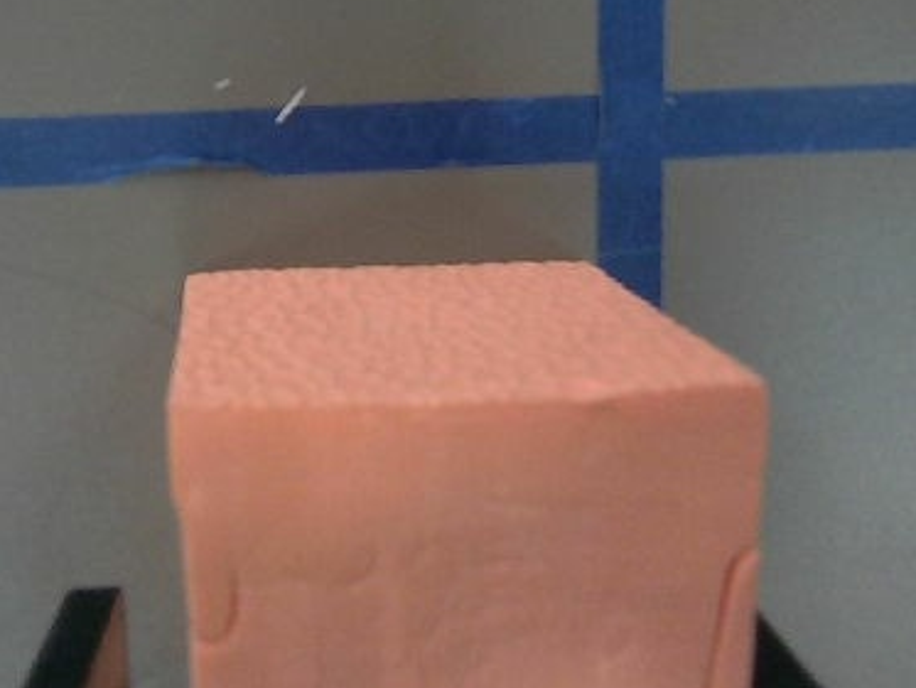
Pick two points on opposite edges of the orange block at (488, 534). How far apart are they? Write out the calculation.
True size ~ 5.7 cm
Opposite edges: (180, 534), (760, 534)
Size in the image = 760 - 180 = 580 px
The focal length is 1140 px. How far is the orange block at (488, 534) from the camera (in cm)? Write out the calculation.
Depth = focal length * true size / size in the image = 1140 * 5.7 / 580 = 11.2 cm
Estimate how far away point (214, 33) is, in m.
0.159
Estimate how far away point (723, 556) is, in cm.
11.2
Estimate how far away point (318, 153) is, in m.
0.162
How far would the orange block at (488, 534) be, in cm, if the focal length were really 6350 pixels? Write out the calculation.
Depth = focal length * true size / size in the image = 6350 * 5.7 / 580 = 62.4 cm
